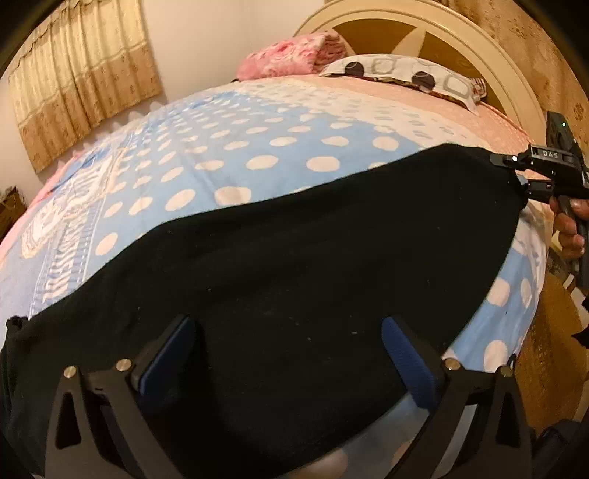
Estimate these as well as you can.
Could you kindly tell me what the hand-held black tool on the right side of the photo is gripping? The end of the black cloth
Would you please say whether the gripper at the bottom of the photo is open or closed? Open
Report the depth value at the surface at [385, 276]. 0.112 m
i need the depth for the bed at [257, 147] 0.236 m
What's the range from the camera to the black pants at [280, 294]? 0.107 m
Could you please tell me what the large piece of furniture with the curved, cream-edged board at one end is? A bed
